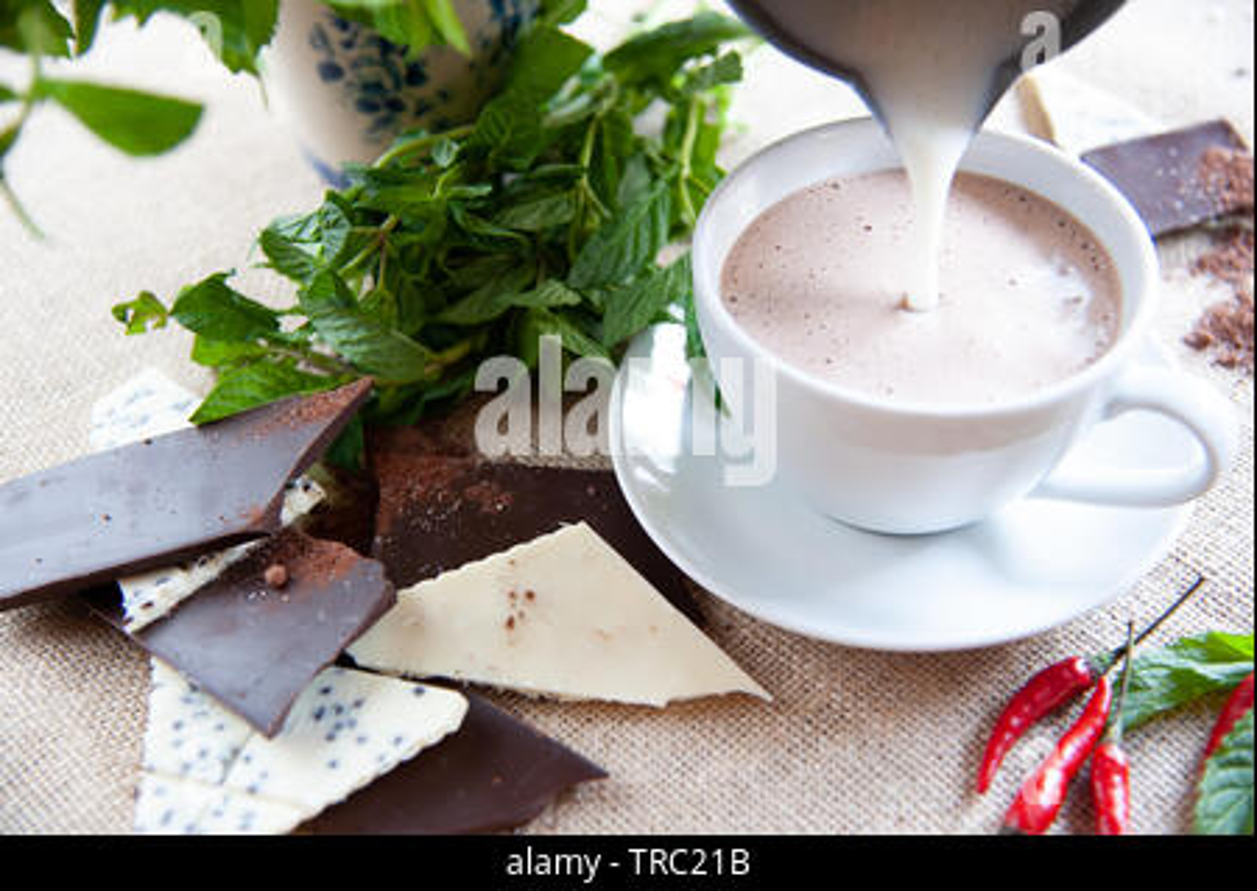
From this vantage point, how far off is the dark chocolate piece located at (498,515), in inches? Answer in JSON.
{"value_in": 20.3}

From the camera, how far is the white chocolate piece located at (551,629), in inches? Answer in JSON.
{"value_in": 19.1}

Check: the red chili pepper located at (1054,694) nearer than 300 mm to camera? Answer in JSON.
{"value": false}

